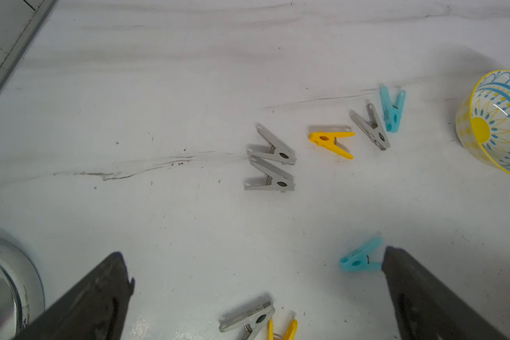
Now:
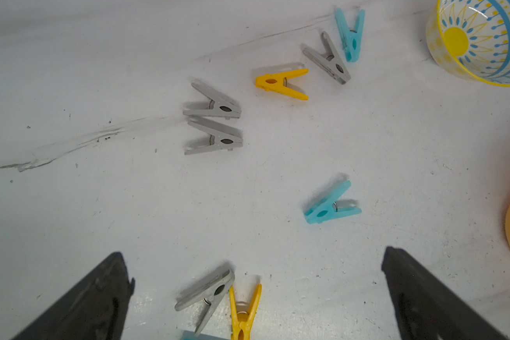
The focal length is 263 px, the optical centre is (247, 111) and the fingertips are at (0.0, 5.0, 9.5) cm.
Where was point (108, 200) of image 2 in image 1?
[173, 219]
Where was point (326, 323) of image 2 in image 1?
out of view
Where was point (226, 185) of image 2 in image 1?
[275, 222]
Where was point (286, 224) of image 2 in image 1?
[322, 268]
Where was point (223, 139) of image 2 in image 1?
[279, 181]
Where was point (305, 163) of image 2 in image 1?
[344, 215]
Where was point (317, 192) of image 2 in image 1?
[352, 242]
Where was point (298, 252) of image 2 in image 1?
[331, 296]
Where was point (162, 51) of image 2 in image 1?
[235, 97]
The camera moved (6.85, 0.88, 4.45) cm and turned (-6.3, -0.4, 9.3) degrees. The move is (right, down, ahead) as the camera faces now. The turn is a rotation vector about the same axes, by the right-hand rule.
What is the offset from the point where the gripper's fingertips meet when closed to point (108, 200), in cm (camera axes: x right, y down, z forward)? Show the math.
Match in image 1: (173, 219)
Lens distortion: small
Without the rotation = (173, 219) rotated by (6.3, 0.4, -9.3) degrees = (193, 196)
Disparity in x = 193 − 108 = 85 px
Pixels from centre = 193 − 247 = -54 px
Depth = (focal length × move right − pixels from centre × move ahead) ÷ disparity = (263 × 6.85 − (-54) × 4.45) ÷ 85 = (1801.55 − (-240.3)) ÷ 85 = 2041.85 ÷ 85 = 24.0 cm
Right of the camera ≈ -12.8 cm
Down from the camera ≈ 7.7 cm
From the fingertips = (right, down, depth) − fingertips = (-12.8, 7.7, 24.0) − (0.0, 5.0, 9.5) = (-12.8, 2.7, 14.5) cm
Between the fingers? no
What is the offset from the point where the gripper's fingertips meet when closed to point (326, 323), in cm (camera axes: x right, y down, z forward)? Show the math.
Match in image 1: out of view, so can't triangulate
Estimated depth ≈ 25.0 cm
Right of the camera ≈ 7.5 cm
Down from the camera ≈ 18.9 cm
From the fingertips = (right, down, depth) − fingertips = (7.5, 18.9, 25.0) − (0.0, 5.0, 9.5) = (7.5, 13.9, 15.5) cm
Between the fingers? no
